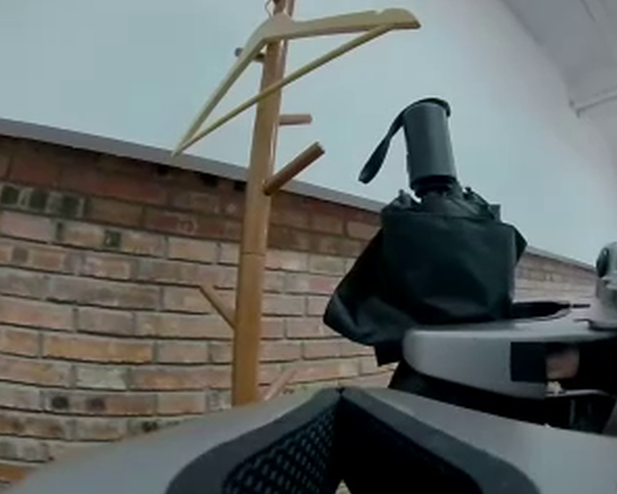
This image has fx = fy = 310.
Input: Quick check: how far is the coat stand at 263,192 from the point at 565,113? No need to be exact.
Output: 276 centimetres
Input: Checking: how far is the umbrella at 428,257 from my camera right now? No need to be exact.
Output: 17 centimetres
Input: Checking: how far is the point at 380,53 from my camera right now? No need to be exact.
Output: 89 centimetres
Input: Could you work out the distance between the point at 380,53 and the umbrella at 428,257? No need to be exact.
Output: 96 centimetres
